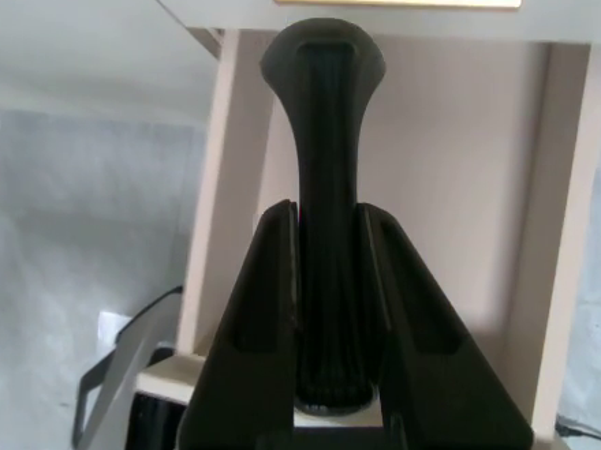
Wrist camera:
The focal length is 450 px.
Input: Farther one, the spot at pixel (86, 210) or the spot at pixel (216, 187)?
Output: the spot at pixel (86, 210)
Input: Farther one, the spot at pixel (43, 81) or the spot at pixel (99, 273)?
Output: the spot at pixel (99, 273)
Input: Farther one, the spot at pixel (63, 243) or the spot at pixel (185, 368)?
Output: the spot at pixel (63, 243)
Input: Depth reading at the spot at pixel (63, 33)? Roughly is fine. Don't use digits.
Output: three hundred ninety-nine millimetres
